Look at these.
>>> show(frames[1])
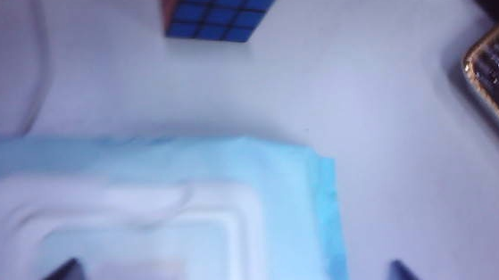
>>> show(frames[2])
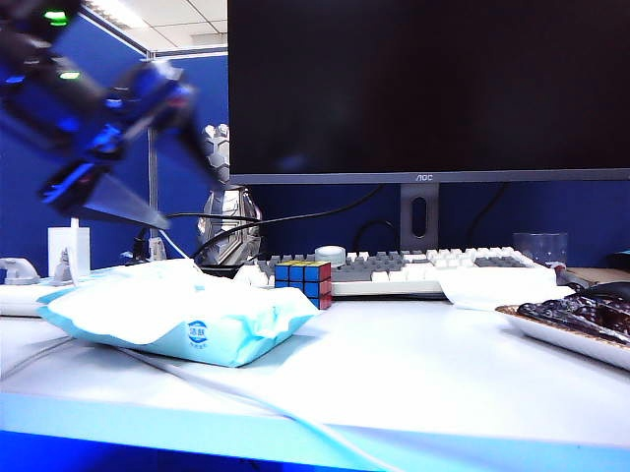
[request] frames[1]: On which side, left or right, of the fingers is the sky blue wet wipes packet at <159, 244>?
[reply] left
